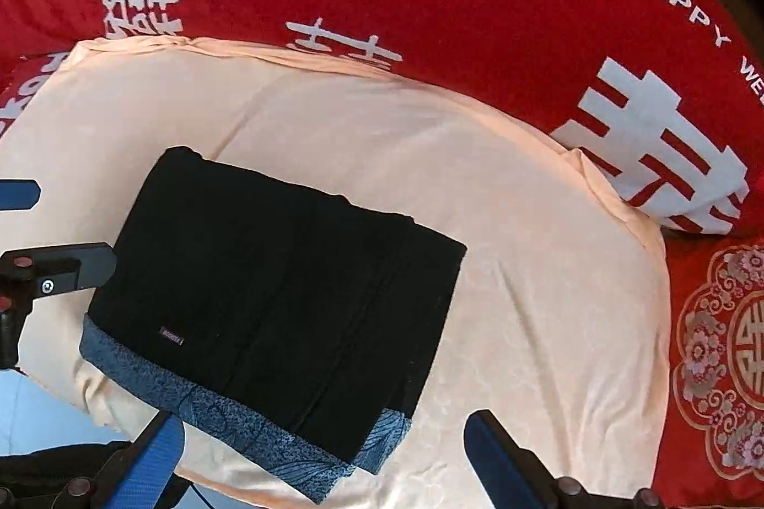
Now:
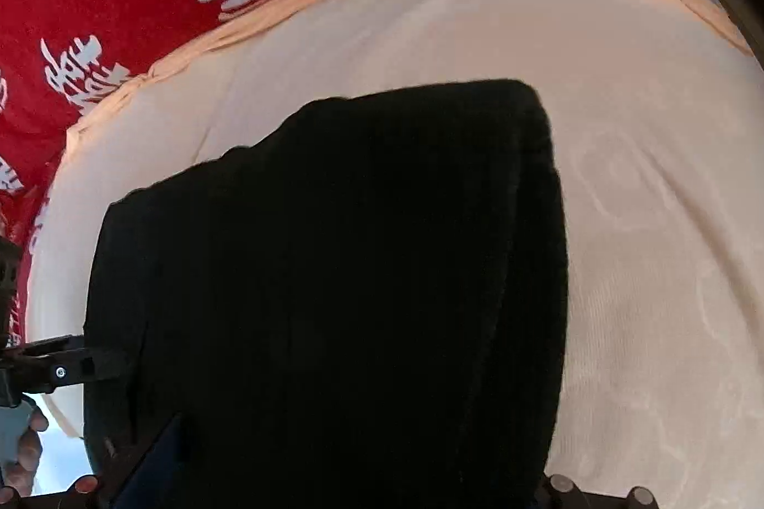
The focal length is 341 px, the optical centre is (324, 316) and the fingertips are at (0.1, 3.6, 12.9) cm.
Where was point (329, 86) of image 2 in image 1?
[350, 158]
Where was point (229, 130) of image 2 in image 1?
[264, 140]
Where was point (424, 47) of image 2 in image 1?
[416, 162]
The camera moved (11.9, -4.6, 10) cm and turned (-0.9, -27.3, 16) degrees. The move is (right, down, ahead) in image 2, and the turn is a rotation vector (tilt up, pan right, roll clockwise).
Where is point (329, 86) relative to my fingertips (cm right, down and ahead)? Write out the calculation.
In image 1: (350, 158)
Lens distortion: large, but it mostly cancels out here
Corrected for the turn = (350, 158) rotated by (0.9, 27.3, -16) degrees = (476, 104)
Disparity in x = 476 - 329 = 147 px
Pixels from centre = 476 - 324 = 152 px
Depth = (focal length * move right - pixels from centre * move ahead) / disparity = (341 * 11.9 - 152 * 10) / 147 = (4057.9 - 1520) / 147 = 2537.9 / 147 = 17.3 cm
Right of the camera ~ 0.3 cm
Down from the camera ~ -14.0 cm
From the fingertips = (right, down, depth) - fingertips = (0.3, -14.0, 17.3) - (0.1, 3.6, 12.9) = (0.2, -17.6, 4.4) cm
Would closing now pinch that exact spot? no
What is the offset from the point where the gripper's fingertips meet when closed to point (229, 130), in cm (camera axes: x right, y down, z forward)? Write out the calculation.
In image 1: (264, 140)
Lens distortion: large, but it mostly cancels out here
Corrected for the turn = (264, 140) rotated by (0.9, 27.3, -16) degrees = (379, 134)
Disparity in x = 379 - 229 = 150 px
Pixels from centre = 379 - 324 = 55 px
Depth = (focal length * move right - pixels from centre * move ahead) / disparity = (341 * 11.9 - 55 * 10) / 150 = (4057.9 - 550) / 150 = 3507.9 / 150 = 23.4 cm
Right of the camera ~ -7.5 cm
Down from the camera ~ -14.8 cm
From the fingertips = (right, down, depth) - fingertips = (-7.5, -14.8, 23.4) - (0.1, 3.6, 12.9) = (-7.6, -18.4, 10.5) cm
Would closing now pinch that exact spot? no
